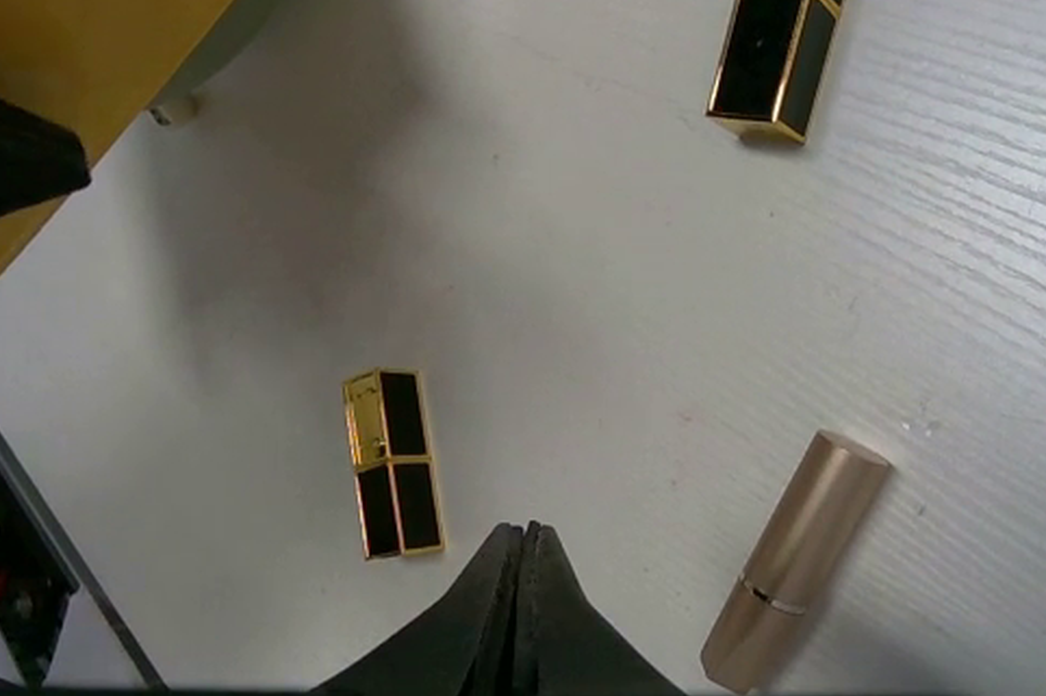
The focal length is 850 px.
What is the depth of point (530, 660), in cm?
8.8
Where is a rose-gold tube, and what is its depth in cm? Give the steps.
Location: (834, 488)
Edge pixels: (757, 546), (824, 583)
Size in the image = √((824 − 757)² + (583 − 546)²) = 77 px
True size ≈ 2.1 cm
Distance from the camera = focal length × true size ÷ size in the image = 850 × 2.1 ÷ 77 = 23.2 cm
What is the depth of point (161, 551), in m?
0.480
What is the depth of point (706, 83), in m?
0.268
